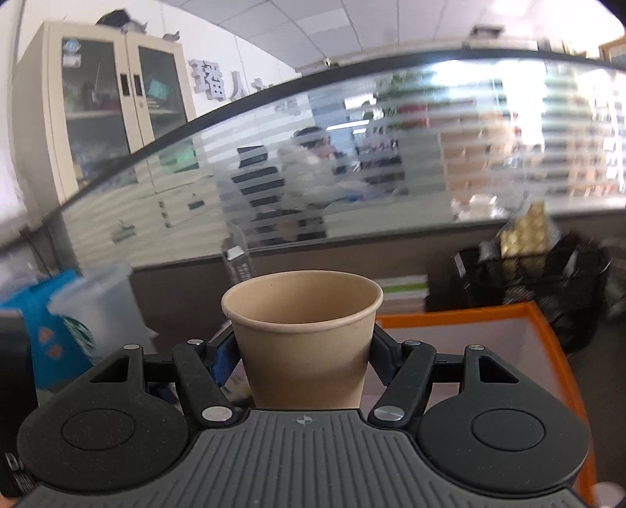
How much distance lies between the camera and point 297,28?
2.605 m

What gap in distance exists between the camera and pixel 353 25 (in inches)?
107.38

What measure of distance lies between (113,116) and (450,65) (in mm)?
1096

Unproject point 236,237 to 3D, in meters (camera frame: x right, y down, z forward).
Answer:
(-0.089, -0.030, 0.394)

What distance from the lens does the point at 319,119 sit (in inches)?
12.99

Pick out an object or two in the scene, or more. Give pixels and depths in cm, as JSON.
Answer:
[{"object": "tan paper cup", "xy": [303, 336], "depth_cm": 8.7}]

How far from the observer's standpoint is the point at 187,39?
1721 mm

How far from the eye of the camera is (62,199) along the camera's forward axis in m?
0.643

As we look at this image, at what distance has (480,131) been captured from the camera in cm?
27.1

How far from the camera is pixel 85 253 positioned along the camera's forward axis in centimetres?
62.3

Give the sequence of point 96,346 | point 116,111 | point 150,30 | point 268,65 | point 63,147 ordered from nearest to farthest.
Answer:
point 96,346 < point 63,147 < point 116,111 < point 150,30 < point 268,65

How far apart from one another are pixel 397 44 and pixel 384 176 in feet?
15.404

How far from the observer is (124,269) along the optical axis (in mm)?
379

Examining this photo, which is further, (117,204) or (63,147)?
(63,147)

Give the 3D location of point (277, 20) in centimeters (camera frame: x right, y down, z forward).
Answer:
(-25.8, -254.6, 232.0)

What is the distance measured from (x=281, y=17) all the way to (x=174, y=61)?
1983 mm

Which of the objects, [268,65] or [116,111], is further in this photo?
[268,65]

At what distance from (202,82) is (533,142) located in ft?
7.575
